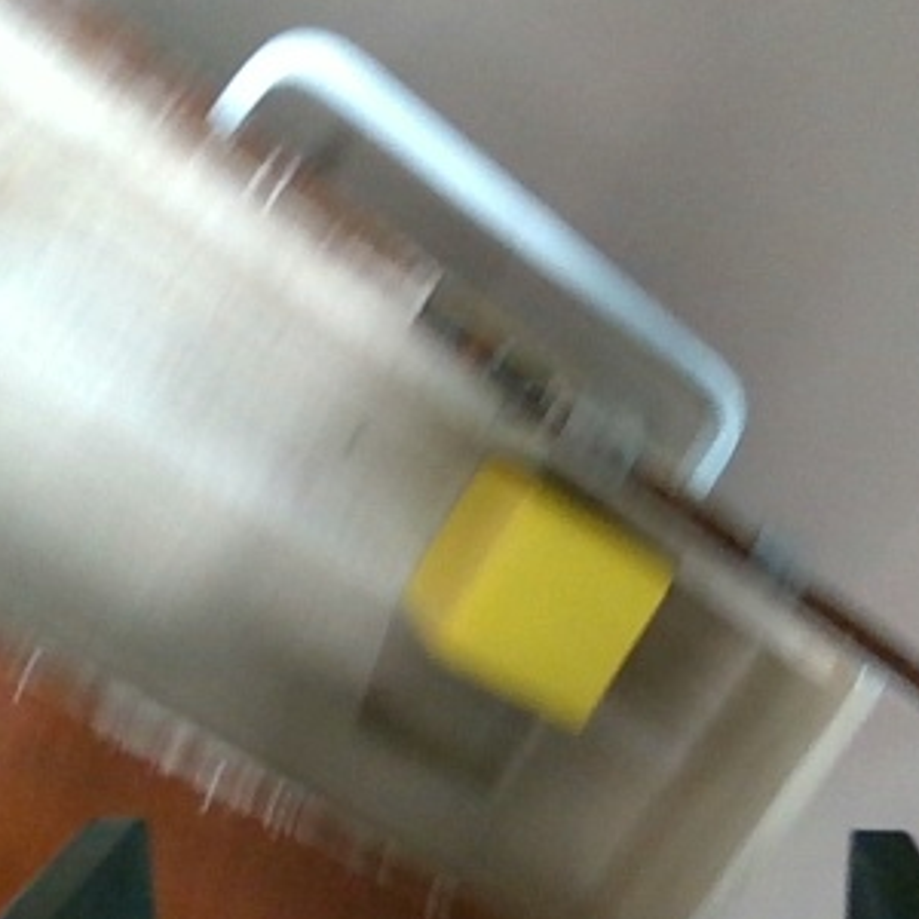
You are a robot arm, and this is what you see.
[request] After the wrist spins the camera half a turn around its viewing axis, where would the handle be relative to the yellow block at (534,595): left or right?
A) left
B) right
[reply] B) right
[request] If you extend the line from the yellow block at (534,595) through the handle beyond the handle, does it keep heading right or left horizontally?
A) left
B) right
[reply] A) left
